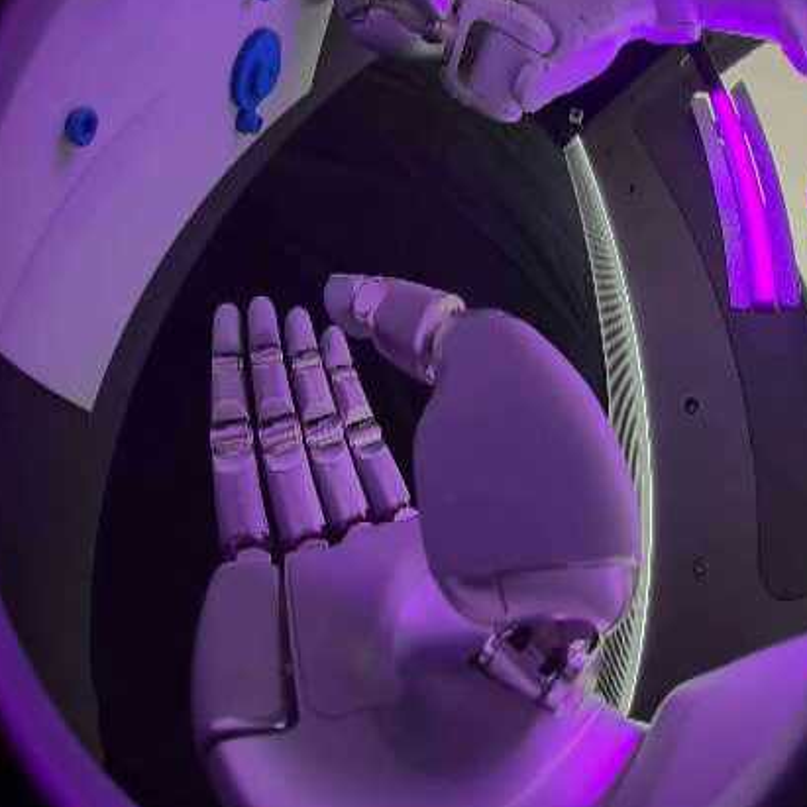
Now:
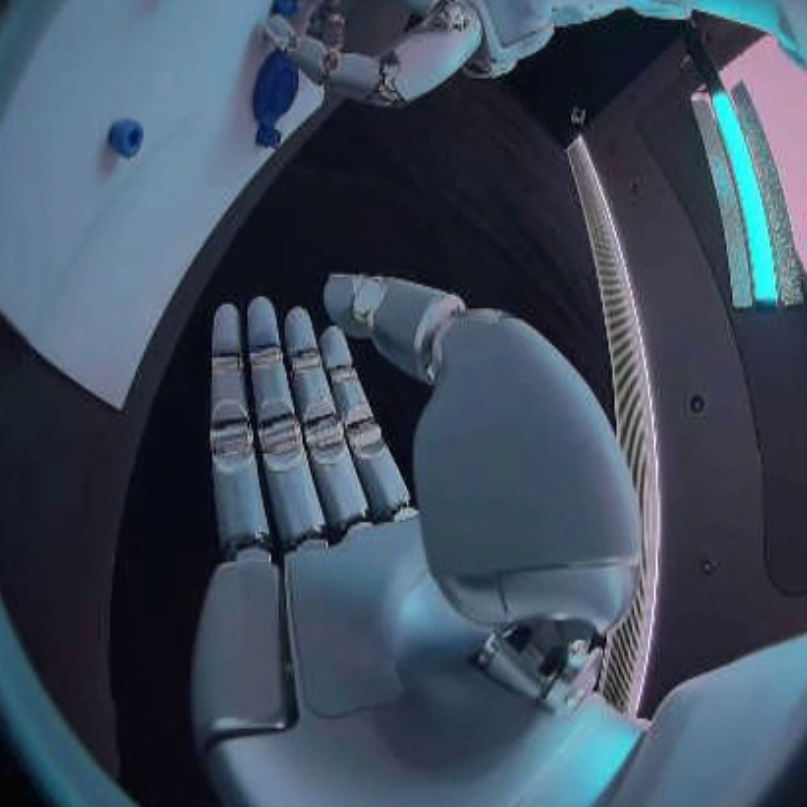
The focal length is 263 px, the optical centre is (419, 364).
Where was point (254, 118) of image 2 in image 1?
[233, 102]
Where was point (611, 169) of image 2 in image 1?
[608, 171]
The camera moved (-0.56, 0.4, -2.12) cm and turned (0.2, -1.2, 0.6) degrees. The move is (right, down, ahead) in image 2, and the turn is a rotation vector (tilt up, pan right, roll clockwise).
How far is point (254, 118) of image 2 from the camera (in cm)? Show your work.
Match in image 1: (233, 102)
Lens distortion: too large to triangulate
Depth ≈ 17.0 cm
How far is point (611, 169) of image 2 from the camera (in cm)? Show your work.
Match in image 1: (608, 171)
Lens distortion: too large to triangulate
Depth ≈ 172.3 cm
